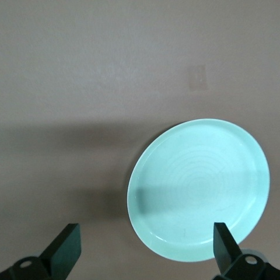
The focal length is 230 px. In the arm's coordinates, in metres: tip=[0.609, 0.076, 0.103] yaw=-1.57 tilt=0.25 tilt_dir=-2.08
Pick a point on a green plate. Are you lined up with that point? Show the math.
Green plate: at (199, 189)
Going straight down, the gripper lands at: (133, 179)
Gap right in the image ≈ 0.084 m
Gap up in the image ≈ -0.025 m
Image right, in the arm's axes = (cos(yaw), sin(yaw)) = (cos(-1.57), sin(-1.57)) = (0.001, -1.000)
Image up, in the arm's axes = (-sin(yaw), cos(yaw)) = (1.000, 0.001)
Move = gap right × image right + gap up × image up = 0.084 × (0.001, -1.000) + (-0.025) × (1.000, 0.001) = (-0.025, -0.084) m
Goal = tip + move = (0.609, 0.076) + (-0.025, -0.084) = (0.584, -0.008) m
Distance to move = √((-0.025)² + (-0.084)²) = 0.088 m
Lined up (within 0.02 m)? 0.088 ≥ 0.02, so no
